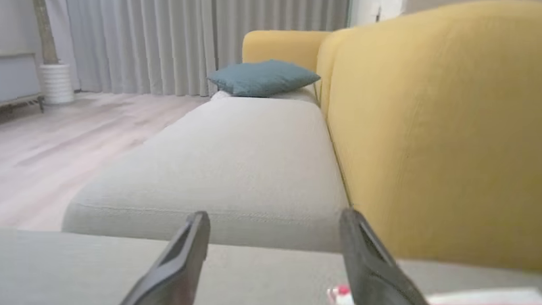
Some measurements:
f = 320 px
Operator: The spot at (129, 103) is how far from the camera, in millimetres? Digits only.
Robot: 3293
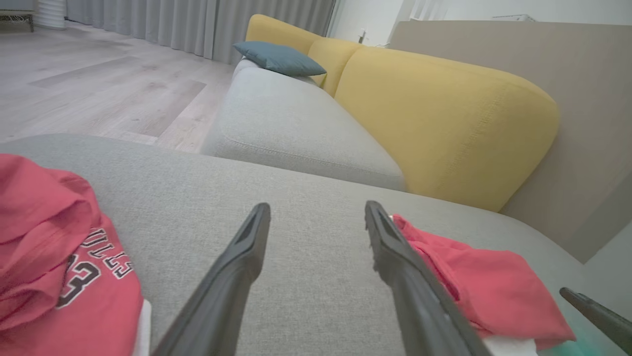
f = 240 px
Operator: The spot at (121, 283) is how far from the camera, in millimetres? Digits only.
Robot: 155
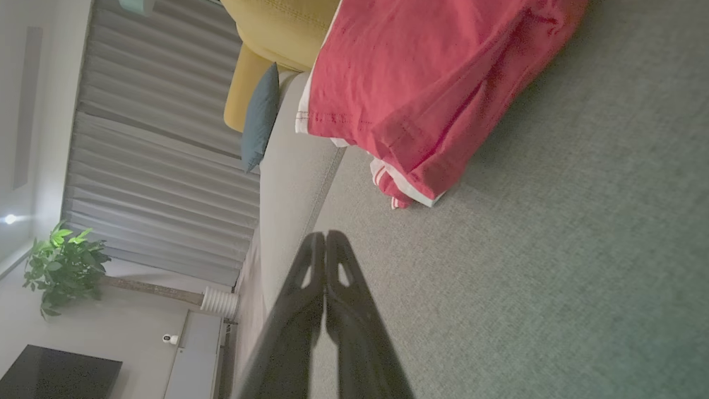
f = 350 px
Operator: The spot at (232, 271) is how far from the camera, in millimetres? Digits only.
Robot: 4215
